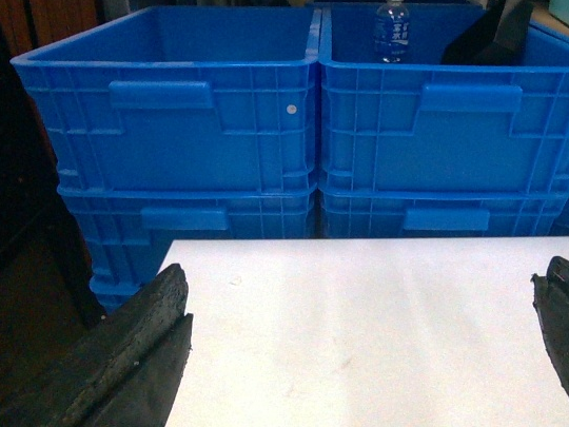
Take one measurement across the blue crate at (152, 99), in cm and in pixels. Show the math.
Real size ≈ 29.9 cm
Opposite edges: (34, 99), (315, 99)
Apparent size = 315 - 34 = 281 px
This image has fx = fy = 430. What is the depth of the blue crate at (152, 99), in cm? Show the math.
Distance from the camera = focal length × real size / apparent size = 430 × 29.9 / 281 = 45.8 cm
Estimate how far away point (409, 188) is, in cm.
51.0
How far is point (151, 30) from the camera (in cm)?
73.5
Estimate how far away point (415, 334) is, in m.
0.394
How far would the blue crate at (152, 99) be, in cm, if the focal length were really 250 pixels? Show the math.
Distance from the camera = focal length × real size / apparent size = 250 × 29.9 / 281 = 26.6 cm
